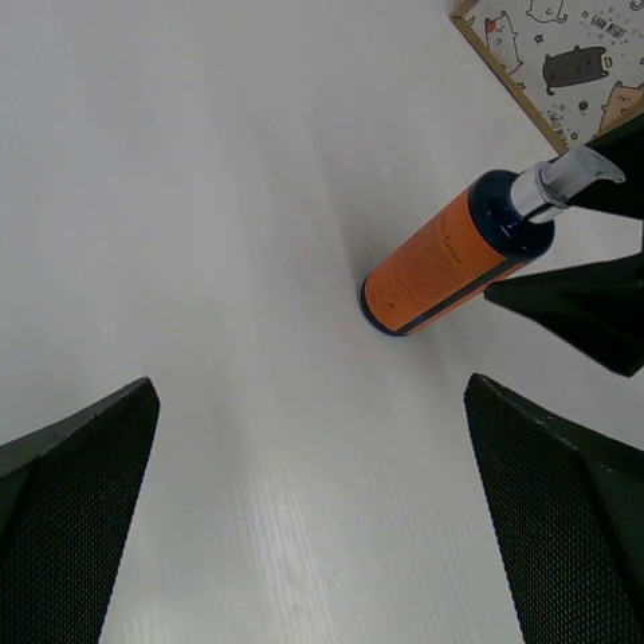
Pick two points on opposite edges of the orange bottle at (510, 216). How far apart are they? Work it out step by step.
Physical size ≈ 17.6 cm
Edges: (380, 329), (589, 149)
Size in the image = √((589 − 380)² + (329 − 149)²) = 276 px
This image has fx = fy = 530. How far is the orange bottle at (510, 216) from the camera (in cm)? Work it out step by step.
Depth = focal length × physical size / size in the image = 530 × 17.6 / 276 = 33.8 cm
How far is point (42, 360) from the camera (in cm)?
28.6
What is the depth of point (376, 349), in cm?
38.0
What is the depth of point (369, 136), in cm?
45.8
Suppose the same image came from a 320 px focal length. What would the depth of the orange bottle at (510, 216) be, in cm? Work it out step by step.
Depth = focal length × physical size / size in the image = 320 × 17.6 / 276 = 20.4 cm
